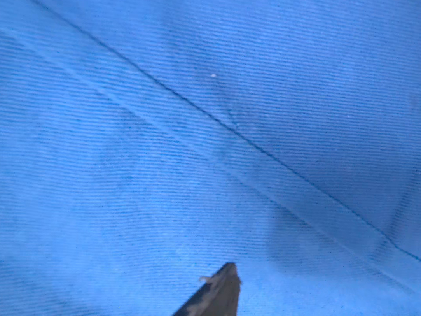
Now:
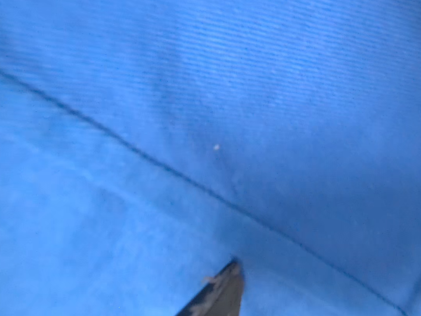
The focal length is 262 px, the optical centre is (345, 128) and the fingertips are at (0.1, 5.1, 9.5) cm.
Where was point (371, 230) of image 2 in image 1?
[351, 156]
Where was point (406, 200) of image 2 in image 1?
[380, 128]
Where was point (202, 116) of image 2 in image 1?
[201, 49]
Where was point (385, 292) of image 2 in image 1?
[369, 217]
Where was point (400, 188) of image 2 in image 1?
[374, 117]
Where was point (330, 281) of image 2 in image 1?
[318, 203]
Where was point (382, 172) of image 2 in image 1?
[356, 103]
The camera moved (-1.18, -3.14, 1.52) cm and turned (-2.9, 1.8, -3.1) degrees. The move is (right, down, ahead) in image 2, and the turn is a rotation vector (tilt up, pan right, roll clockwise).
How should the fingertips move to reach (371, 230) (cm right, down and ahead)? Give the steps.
Match in image 1: (351, 156)
Lens distortion: small
Without the rotation = (351, 156) rotated by (2.9, -1.8, 3.1) degrees = (342, 143)
Disparity in y = 143 - 230 = -87 px
Pixels from centre = 143 - 128 = 15 px
Depth = (focal length * move down - pixels from centre * move ahead) / disparity = (262 * (-3.14) - 15 * 1.52) / (-87) = (-822.68 - 22.8) / (-87) = -845.48 / (-87) = 9.7 cm
Right of the camera ~ 1.0 cm
Down from the camera ~ 3.5 cm
From the fingertips = (right, down, depth) - fingertips = (1.0, 3.5, 9.7) - (0.1, 5.1, 9.5) = (0.9, -1.6, 0.2) cm
Between the fingers? maybe
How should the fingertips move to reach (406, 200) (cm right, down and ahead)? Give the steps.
Match in image 1: (380, 128)
Lens distortion: small
Without the rotation = (380, 128) rotated by (2.9, -1.8, 3.1) degrees = (372, 116)
Disparity in y = 116 - 200 = -84 px
Pixels from centre = 116 - 128 = -12 px
Depth = (focal length * move down - pixels from centre * move ahead) / disparity = (262 * (-3.14) - (-12) * 1.52) / (-84) = (-822.68 - (-18.24)) / (-84) = -804.44 / (-84) = 9.6 cm
Right of the camera ~ 2.3 cm
Down from the camera ~ 2.4 cm
From the fingertips = (right, down, depth) - fingertips = (2.3, 2.4, 9.6) - (0.1, 5.1, 9.5) = (2.2, -2.7, 0.1) cm
Between the fingers? no
